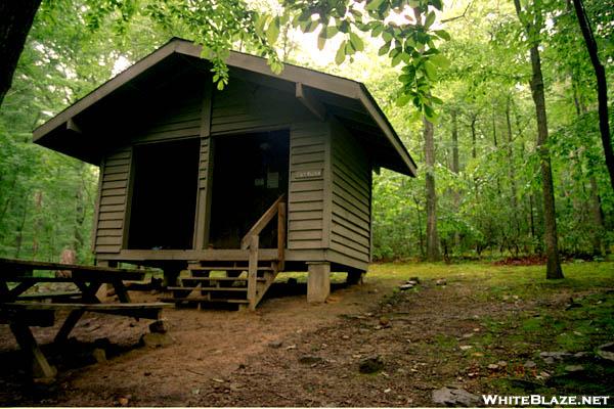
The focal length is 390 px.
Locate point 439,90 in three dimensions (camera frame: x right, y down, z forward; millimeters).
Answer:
(5324, -4584, 15742)

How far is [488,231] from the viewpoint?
14469 millimetres

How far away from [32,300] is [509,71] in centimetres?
1060

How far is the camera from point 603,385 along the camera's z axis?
10.3 ft

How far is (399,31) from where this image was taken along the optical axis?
8.62 feet

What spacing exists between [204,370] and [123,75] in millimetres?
6969

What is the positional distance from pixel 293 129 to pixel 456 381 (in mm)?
5754

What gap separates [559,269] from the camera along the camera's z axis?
8.47m

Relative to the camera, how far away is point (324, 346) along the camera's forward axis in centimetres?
500

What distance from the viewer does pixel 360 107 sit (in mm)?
7266

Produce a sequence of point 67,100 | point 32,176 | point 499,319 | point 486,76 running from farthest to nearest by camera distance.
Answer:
point 67,100, point 32,176, point 486,76, point 499,319

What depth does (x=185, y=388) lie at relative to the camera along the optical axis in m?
3.62

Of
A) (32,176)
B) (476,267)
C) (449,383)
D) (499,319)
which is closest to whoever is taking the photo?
(449,383)

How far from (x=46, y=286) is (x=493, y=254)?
50.9ft

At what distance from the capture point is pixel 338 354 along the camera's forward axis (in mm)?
4652

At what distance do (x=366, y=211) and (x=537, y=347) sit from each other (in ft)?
21.1

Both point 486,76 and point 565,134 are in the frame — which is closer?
point 565,134

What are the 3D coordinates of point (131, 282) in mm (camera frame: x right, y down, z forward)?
(-4542, 2026, 10141)

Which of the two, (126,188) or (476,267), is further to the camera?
(476,267)

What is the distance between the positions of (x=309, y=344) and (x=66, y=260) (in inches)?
324

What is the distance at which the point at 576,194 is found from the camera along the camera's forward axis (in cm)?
927

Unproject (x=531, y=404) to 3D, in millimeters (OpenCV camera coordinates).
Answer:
(1720, 1532, 3000)

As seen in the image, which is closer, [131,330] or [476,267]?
[131,330]
